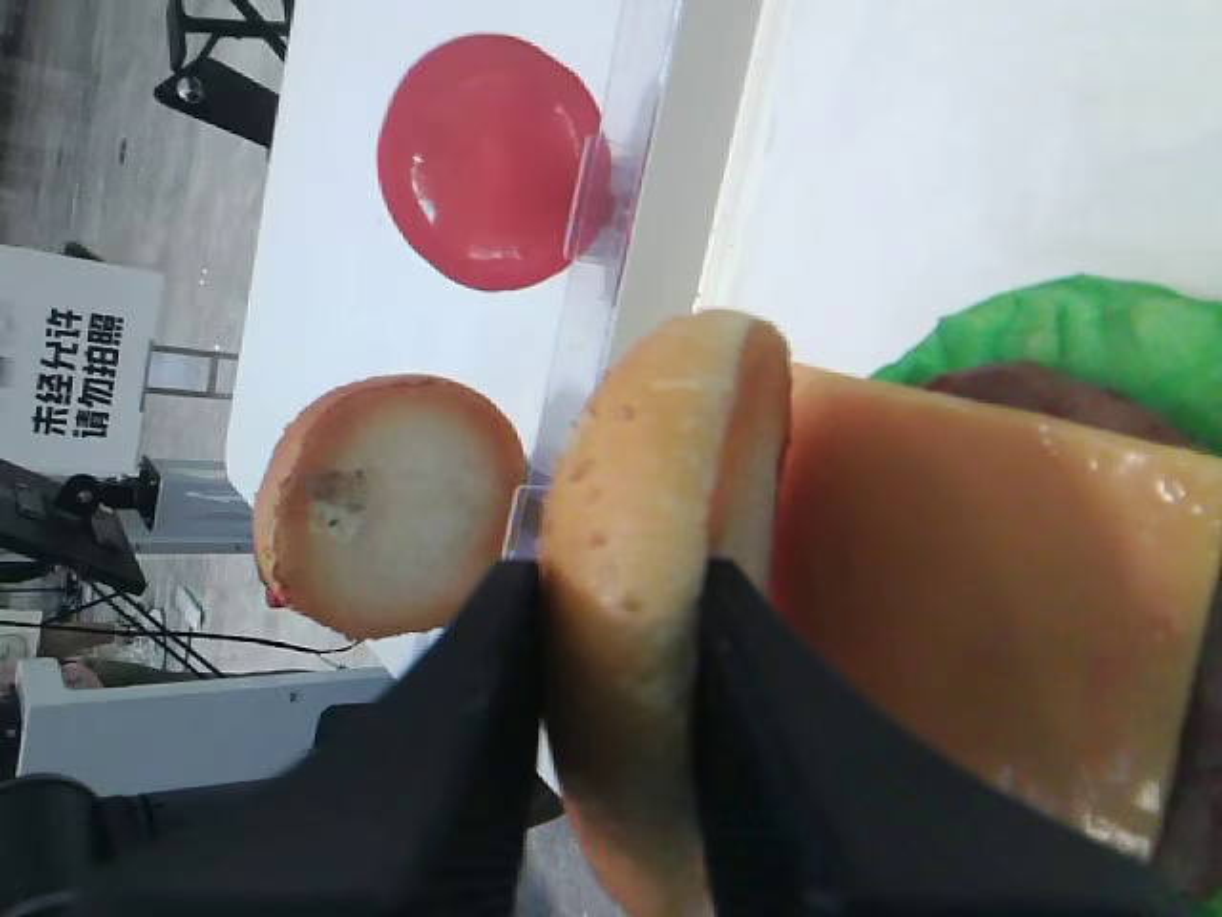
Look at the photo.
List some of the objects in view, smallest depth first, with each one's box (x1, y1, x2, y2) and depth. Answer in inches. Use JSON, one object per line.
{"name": "orange cheese slice", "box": [773, 367, 1222, 856], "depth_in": 5.7}
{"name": "green lettuce", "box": [876, 275, 1222, 453], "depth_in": 6.4}
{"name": "red tomato slice", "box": [378, 34, 609, 290], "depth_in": 11.4}
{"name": "white sign", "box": [0, 246, 162, 476], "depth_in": 103.2}

